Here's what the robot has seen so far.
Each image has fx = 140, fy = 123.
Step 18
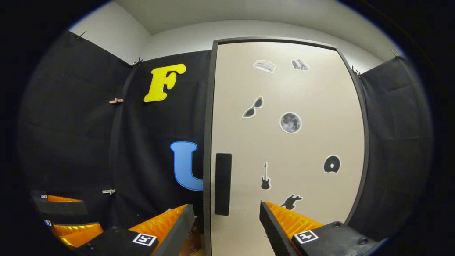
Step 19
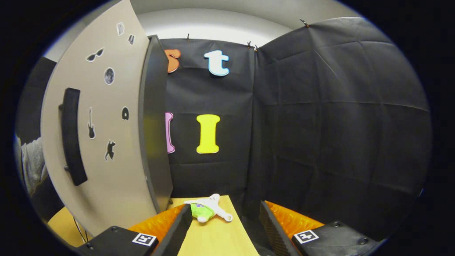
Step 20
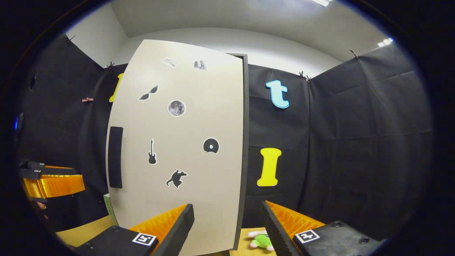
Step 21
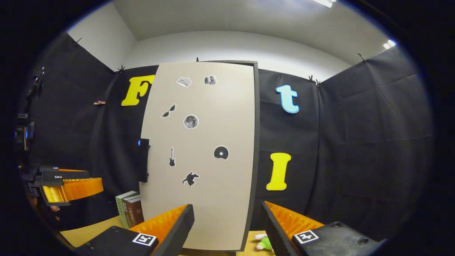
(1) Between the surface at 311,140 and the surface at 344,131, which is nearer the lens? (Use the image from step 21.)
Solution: The surface at 344,131
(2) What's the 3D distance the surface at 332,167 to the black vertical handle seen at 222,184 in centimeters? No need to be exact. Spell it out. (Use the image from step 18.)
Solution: Twenty-four centimetres
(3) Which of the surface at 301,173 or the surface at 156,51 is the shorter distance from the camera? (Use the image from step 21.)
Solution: The surface at 301,173
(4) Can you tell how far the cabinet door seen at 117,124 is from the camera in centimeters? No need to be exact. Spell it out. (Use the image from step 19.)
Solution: Twenty-six centimetres
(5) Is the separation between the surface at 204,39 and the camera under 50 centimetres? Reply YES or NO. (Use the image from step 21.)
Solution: NO
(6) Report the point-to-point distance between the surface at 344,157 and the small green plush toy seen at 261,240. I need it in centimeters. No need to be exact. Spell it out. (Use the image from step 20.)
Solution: Sixty-nine centimetres
